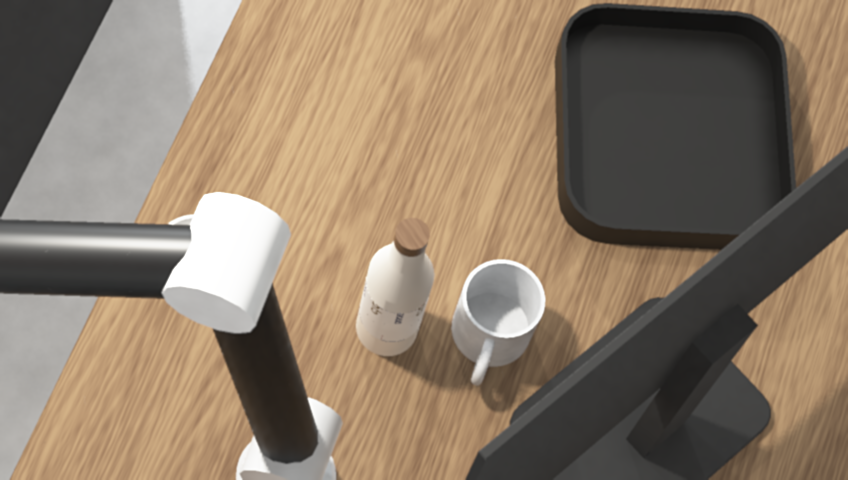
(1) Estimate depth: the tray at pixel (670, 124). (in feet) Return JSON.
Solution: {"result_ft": 6.8}
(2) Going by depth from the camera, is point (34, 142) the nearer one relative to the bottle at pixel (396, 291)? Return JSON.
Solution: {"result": false}
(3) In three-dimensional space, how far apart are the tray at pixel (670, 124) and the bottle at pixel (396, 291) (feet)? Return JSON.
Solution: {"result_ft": 1.4}
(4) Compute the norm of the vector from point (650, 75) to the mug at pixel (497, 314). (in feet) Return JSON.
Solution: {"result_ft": 1.0}
